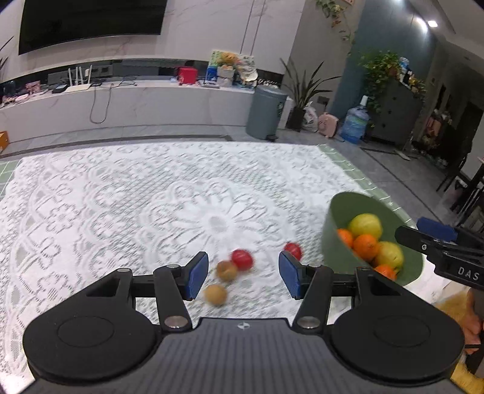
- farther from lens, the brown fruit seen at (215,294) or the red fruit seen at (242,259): The red fruit
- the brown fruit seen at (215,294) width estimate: 2.8 cm
